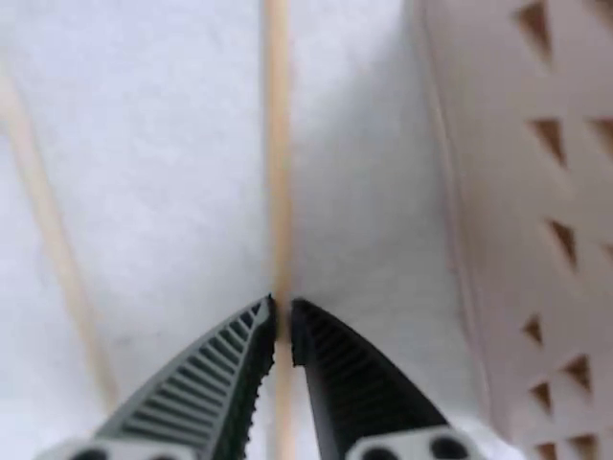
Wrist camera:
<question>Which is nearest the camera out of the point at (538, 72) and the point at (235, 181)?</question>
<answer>point at (538, 72)</answer>
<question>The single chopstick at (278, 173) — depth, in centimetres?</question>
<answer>11.7</answer>
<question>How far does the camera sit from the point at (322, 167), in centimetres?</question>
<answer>11.6</answer>
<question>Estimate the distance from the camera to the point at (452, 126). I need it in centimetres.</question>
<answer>10.4</answer>
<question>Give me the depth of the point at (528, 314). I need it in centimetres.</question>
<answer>8.8</answer>
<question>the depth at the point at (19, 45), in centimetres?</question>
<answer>11.3</answer>
